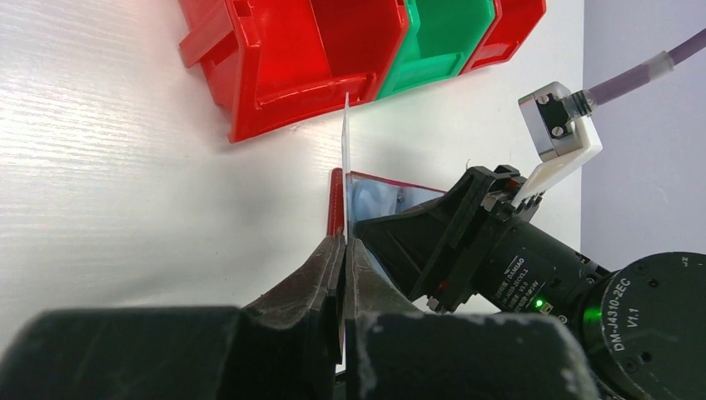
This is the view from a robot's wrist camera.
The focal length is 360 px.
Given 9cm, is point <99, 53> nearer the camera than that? no
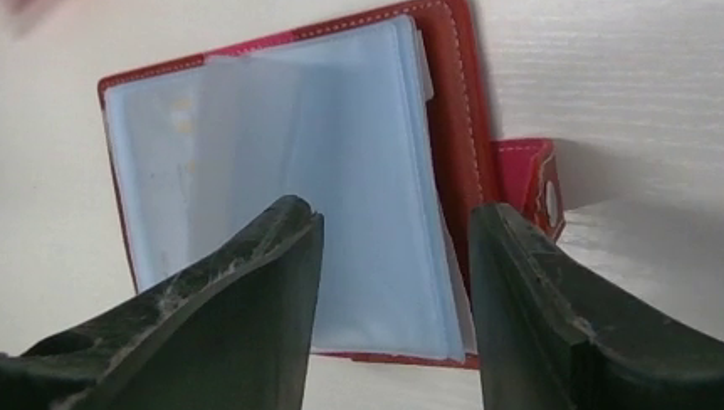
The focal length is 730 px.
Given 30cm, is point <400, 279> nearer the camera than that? yes
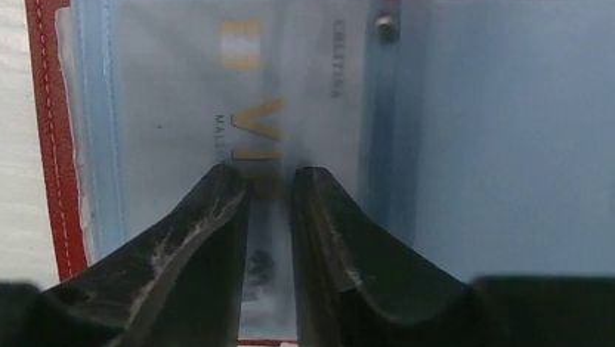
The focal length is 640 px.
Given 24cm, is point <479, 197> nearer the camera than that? yes
